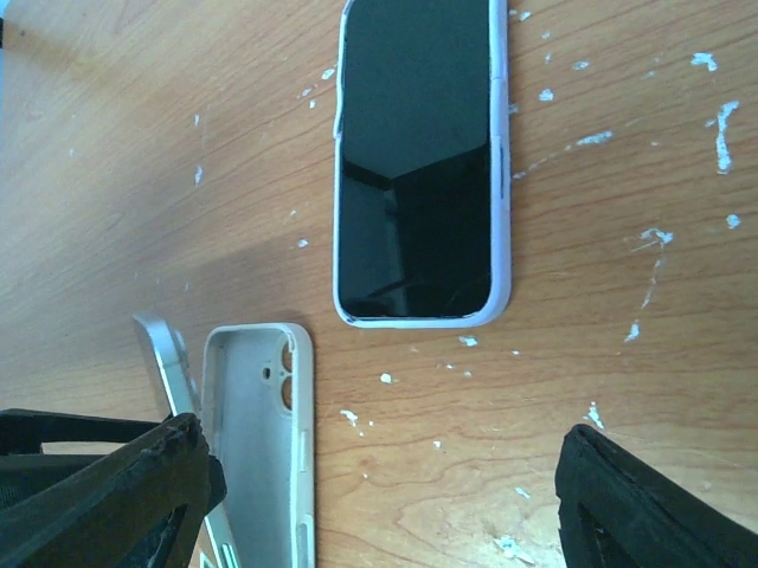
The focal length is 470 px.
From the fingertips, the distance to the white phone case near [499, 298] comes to 76 millimetres.
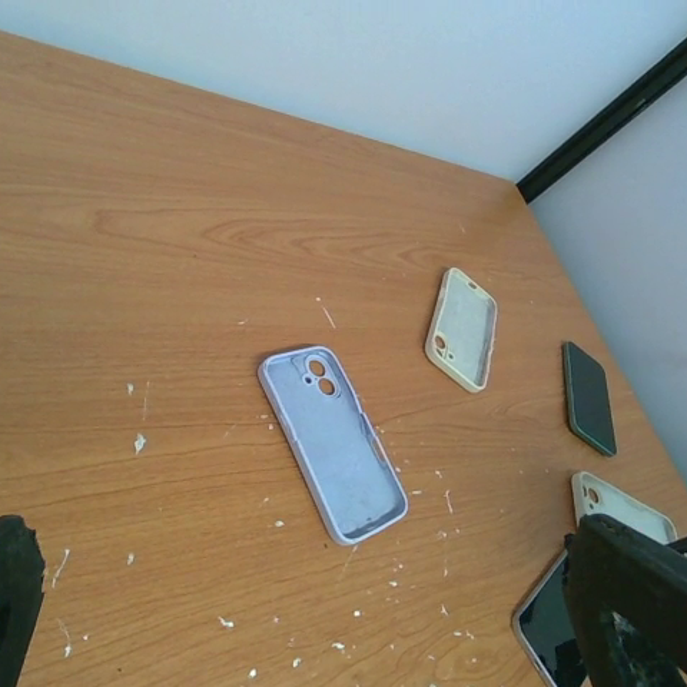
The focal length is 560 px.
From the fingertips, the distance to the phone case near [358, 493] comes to 341 millimetres.
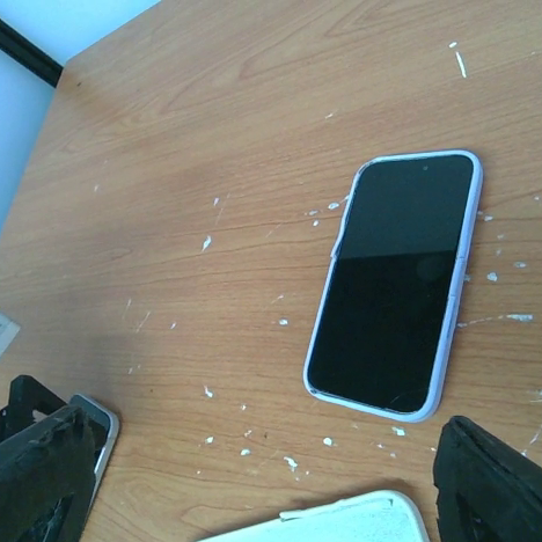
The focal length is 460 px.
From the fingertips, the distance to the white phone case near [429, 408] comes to 144 millimetres.
